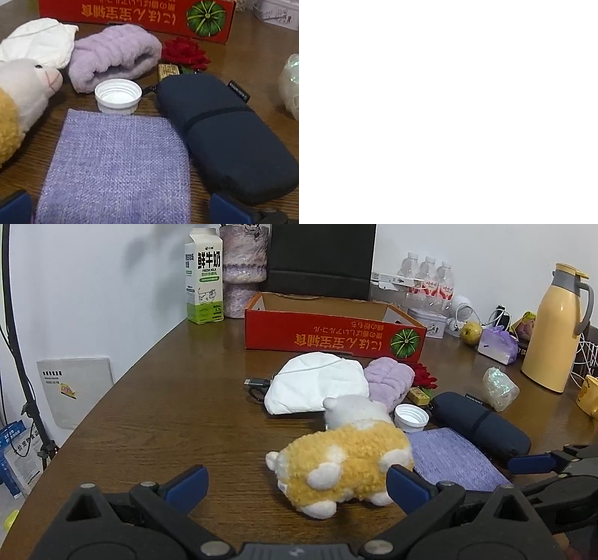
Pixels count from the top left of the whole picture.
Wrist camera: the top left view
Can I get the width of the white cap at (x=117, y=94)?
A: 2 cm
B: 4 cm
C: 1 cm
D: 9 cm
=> B
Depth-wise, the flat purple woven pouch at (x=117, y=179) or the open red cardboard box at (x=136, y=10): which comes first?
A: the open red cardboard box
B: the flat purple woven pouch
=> B
